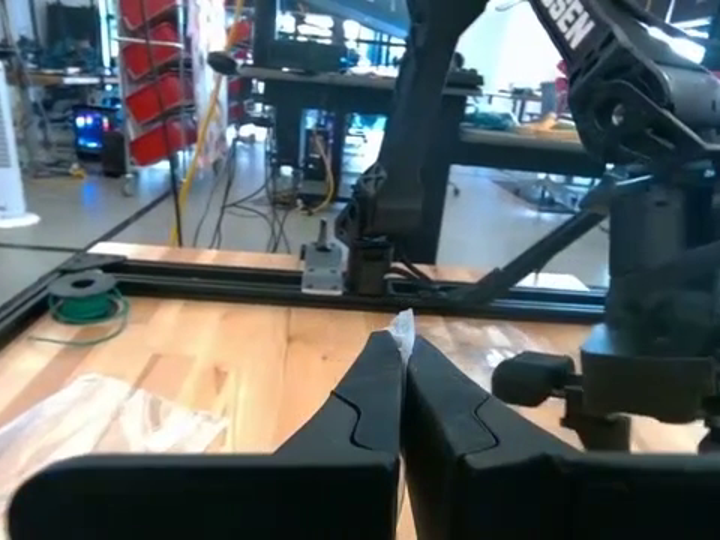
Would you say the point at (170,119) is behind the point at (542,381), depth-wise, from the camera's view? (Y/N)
Y.
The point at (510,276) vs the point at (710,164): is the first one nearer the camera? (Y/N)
N.
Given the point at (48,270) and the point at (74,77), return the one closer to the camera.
The point at (48,270).
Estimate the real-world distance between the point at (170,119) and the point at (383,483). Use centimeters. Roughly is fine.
391 centimeters.
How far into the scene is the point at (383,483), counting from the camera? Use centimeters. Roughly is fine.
3 centimeters.
